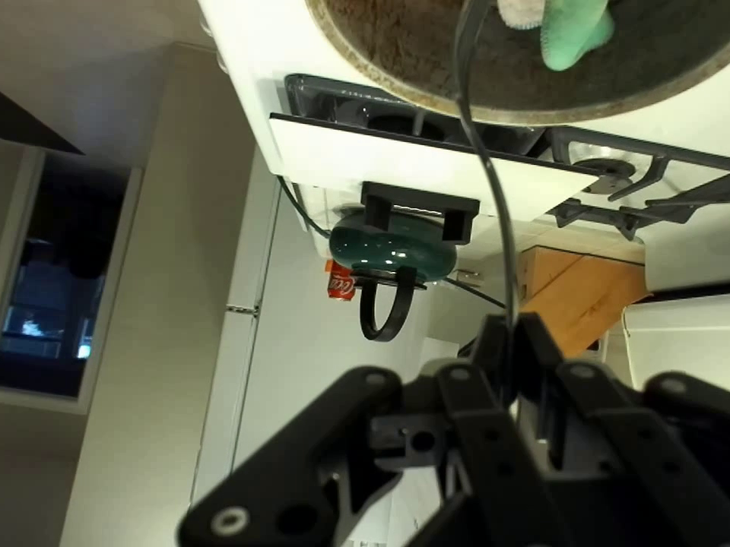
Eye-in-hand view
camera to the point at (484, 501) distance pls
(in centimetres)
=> Roughly 7.7 centimetres from the viewpoint.
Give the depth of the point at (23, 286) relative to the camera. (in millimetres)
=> The depth is 5071 millimetres.
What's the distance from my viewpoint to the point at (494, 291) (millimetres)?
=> The camera is 1199 millimetres from the point at (494, 291).
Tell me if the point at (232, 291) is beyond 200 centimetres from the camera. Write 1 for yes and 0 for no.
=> 0
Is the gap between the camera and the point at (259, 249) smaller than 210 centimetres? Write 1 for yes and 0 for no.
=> 1
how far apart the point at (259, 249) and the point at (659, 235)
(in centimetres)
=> approx 107.9 centimetres
